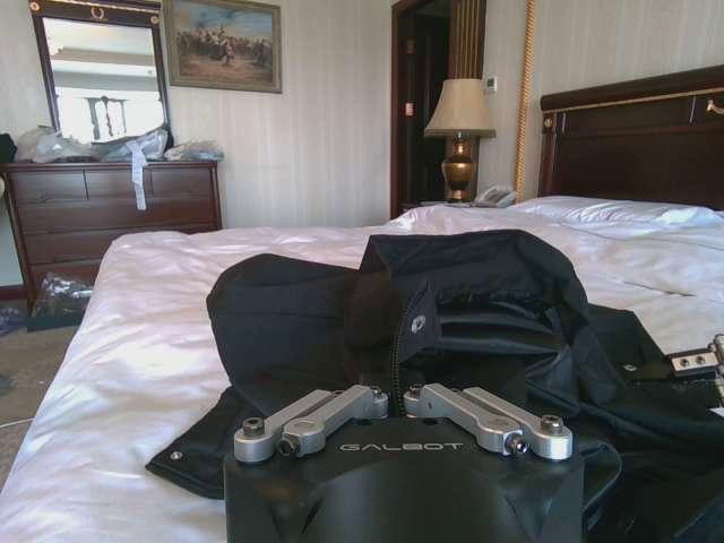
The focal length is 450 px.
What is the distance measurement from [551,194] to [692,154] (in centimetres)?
70.8

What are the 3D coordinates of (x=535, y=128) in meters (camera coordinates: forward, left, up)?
(2.510, -0.963, 0.847)

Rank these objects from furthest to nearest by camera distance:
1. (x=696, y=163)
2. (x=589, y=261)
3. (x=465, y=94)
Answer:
(x=465, y=94) → (x=696, y=163) → (x=589, y=261)

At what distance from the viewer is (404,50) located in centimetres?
371.9

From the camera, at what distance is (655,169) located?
189.8 cm

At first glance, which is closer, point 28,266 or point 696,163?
point 696,163

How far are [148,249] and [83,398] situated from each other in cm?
89.5

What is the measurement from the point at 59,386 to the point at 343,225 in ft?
11.489

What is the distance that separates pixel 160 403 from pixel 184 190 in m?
2.699

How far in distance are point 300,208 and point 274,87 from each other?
96.5cm

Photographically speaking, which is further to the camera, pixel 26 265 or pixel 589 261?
pixel 26 265

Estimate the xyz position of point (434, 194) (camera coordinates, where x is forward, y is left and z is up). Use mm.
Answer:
(4068, -636, 767)

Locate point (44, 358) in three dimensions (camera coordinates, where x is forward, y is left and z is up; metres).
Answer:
(2.099, 1.524, -0.380)

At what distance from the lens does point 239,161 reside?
3.470m

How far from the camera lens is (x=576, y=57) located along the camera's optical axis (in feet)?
7.299

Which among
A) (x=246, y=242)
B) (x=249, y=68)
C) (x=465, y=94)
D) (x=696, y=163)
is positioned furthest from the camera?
(x=249, y=68)

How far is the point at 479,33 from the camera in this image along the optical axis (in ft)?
9.185

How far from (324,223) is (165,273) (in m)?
2.905

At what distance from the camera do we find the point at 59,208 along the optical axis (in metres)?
2.615

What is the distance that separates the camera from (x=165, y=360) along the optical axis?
567 millimetres

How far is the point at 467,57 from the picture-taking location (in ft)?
9.592

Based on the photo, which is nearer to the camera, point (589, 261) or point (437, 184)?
point (589, 261)

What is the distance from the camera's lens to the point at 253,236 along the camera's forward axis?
1.516m
